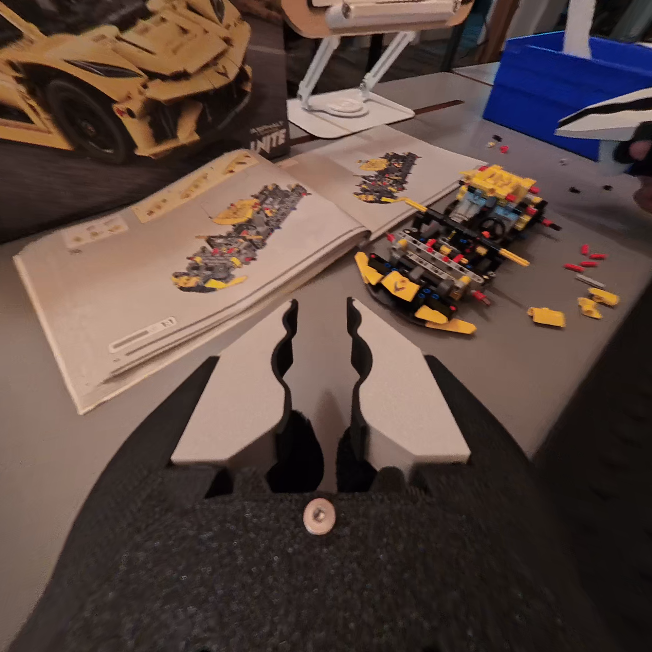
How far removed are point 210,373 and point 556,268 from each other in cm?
34.1

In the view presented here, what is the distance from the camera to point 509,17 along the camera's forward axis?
306.0 centimetres

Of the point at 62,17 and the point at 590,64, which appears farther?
the point at 590,64

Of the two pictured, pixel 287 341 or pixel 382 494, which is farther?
pixel 287 341

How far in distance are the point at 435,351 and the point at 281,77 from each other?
0.359m

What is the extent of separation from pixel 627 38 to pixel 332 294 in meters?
7.108

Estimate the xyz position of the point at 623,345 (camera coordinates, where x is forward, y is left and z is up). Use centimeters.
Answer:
(21.2, -23.1, -1.5)

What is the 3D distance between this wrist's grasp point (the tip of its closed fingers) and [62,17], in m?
0.291

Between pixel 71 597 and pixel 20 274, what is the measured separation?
0.309 m

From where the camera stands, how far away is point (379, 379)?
0.085m

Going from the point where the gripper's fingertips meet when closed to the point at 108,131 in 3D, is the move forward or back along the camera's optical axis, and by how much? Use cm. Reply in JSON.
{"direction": "forward", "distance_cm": 10.1}

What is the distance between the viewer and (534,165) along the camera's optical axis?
0.411 metres

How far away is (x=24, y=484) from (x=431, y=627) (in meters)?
0.217

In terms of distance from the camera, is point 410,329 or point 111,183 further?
point 111,183

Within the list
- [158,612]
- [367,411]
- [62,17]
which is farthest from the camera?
[62,17]

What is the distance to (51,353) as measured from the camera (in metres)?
0.196

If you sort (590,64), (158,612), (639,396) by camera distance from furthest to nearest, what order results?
(590,64), (639,396), (158,612)

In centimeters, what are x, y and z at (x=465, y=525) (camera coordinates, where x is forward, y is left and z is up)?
(4.9, -2.5, -3.5)

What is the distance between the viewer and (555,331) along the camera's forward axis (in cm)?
23.2

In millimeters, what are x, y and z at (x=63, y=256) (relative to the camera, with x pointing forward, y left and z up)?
(249, 239, 63)

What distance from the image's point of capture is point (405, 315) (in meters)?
0.228

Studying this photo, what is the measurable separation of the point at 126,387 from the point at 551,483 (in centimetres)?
26.6

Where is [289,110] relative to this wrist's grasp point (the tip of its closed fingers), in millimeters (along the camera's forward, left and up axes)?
(326, 65, 362)

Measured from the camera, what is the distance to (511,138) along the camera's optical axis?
1.539 feet

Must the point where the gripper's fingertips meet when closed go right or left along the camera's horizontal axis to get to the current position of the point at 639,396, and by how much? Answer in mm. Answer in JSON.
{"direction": "right", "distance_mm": 204}

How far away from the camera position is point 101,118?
24.6 centimetres

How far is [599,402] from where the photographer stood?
0.179 metres
